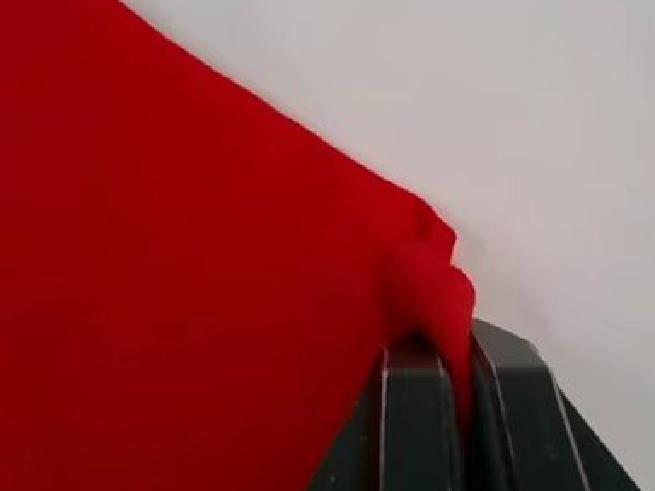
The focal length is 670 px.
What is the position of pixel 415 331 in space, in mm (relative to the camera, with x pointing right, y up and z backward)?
(11, -11, -81)

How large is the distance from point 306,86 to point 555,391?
0.262 ft

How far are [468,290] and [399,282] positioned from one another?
11 mm

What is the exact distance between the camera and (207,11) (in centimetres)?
13.6

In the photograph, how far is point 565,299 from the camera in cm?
10.7

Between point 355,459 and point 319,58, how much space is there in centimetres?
8.5

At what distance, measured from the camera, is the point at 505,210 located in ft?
0.370

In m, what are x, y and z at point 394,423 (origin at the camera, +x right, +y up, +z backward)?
(0.007, -0.017, -0.064)

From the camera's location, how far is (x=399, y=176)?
0.118m

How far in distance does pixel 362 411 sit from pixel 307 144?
63 mm

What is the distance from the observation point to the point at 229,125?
0.123 m

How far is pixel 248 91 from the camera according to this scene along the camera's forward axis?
5.07 inches

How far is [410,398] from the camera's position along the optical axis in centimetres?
6.7

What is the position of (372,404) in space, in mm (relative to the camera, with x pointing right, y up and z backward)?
(5, -17, -69)

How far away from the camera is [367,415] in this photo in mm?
68

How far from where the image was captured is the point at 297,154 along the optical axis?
0.119 meters
